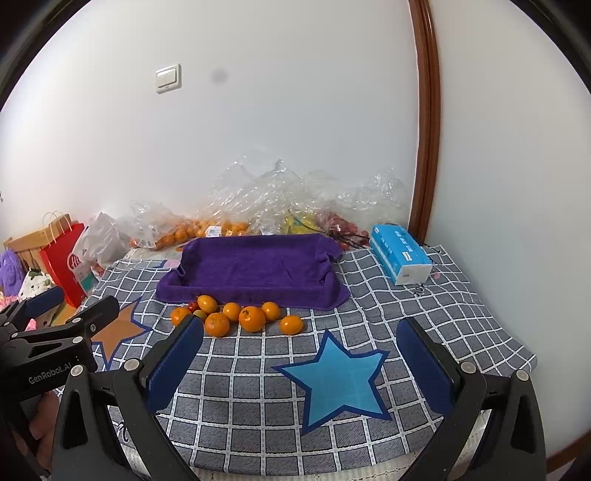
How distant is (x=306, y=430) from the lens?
8.60 inches

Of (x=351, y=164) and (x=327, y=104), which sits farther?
(x=351, y=164)

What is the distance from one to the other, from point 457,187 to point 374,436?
2.021 feet

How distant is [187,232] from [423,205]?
30.35 inches

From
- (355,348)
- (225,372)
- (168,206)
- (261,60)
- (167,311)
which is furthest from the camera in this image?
(168,206)

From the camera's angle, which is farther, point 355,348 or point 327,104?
point 327,104

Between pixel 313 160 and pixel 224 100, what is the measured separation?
32.3cm

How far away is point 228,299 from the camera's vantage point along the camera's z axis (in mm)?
407

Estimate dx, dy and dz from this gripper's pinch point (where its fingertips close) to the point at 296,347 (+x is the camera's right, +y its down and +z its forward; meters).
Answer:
(-0.006, 0.110, 0.204)

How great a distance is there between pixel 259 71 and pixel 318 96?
0.18m

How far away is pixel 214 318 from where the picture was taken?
1.134 ft

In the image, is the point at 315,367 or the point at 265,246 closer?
the point at 315,367

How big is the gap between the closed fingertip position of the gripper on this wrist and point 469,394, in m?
0.10

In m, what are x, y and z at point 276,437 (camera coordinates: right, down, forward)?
(-0.029, 0.225, 0.210)

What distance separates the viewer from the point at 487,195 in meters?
0.39

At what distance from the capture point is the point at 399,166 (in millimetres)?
648

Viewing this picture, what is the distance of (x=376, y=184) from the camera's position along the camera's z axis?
23.50 inches

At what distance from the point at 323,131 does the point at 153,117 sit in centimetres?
53.8

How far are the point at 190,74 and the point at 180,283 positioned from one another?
0.60 meters

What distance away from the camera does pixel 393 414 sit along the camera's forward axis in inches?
8.78

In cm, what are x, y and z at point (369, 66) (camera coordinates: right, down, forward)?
(20.6, -54.4, 48.1)

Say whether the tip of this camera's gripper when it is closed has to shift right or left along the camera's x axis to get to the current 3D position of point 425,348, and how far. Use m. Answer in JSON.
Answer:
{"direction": "right", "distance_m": 0.051}

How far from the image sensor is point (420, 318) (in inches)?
14.09

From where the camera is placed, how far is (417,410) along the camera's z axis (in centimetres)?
22.0

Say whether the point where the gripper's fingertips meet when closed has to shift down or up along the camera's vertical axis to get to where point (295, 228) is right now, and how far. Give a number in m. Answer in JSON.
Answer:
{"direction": "up", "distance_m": 0.098}

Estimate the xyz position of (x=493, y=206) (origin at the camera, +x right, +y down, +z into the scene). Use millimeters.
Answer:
(447, -105, 377)

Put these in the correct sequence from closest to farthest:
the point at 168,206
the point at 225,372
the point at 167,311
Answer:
the point at 225,372
the point at 167,311
the point at 168,206
